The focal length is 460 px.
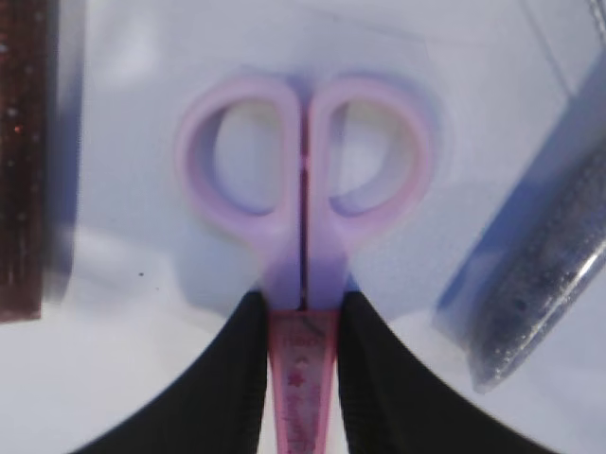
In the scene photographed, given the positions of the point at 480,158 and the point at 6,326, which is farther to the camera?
the point at 6,326

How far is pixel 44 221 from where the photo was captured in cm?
10.3

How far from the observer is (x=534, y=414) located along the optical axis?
0.138 meters

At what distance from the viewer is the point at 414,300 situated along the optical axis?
11.8cm

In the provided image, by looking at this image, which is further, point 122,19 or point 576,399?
point 576,399

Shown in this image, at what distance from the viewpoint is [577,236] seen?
97 millimetres

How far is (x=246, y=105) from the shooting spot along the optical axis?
0.310 ft

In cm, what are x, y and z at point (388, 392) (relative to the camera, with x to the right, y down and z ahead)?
(1.3, 2.9, 7.5)

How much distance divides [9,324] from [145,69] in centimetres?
8.0

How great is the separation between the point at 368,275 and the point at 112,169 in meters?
0.064

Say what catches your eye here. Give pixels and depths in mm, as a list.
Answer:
- pink scissors [303, 218]: 104 mm

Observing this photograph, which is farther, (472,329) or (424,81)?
(472,329)

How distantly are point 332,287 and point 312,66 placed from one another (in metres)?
0.050

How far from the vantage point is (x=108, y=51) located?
90 millimetres

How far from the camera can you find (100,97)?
94 millimetres

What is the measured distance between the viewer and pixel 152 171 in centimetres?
10.2

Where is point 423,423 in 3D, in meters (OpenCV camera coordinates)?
(0.017, 0.030, 0.066)
